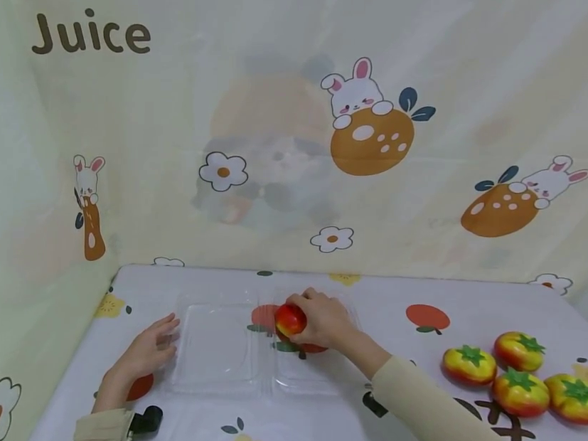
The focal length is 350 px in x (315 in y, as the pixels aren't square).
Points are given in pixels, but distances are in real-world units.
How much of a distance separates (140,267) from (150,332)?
28.4 cm

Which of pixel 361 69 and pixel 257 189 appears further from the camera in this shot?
pixel 257 189

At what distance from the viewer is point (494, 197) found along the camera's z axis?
756mm

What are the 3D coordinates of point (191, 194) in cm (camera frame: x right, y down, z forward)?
(-19.7, -5.6, 65.4)

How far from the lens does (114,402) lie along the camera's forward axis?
0.44 meters

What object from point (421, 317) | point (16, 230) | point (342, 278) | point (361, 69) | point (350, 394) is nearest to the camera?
point (16, 230)

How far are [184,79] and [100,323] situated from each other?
52.2cm

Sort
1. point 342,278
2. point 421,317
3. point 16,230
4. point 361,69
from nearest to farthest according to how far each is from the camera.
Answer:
point 16,230, point 361,69, point 421,317, point 342,278

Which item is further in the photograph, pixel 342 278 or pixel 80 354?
pixel 342 278

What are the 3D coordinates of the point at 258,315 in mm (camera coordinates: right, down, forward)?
(-70, 208, 687)

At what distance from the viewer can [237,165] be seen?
620 millimetres

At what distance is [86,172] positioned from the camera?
564mm

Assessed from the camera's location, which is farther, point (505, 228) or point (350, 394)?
point (505, 228)

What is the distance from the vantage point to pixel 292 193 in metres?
0.68

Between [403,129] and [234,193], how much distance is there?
0.31 meters

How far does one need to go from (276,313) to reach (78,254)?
1.215 ft

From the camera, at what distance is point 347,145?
1.995 feet

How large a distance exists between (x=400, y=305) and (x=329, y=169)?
14.91 inches

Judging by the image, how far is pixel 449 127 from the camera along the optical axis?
61.5cm

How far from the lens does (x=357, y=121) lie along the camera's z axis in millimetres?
584

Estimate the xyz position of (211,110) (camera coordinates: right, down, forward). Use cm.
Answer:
(-13.2, -19.6, 54.7)

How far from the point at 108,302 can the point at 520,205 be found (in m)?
0.85

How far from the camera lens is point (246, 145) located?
1.974 ft
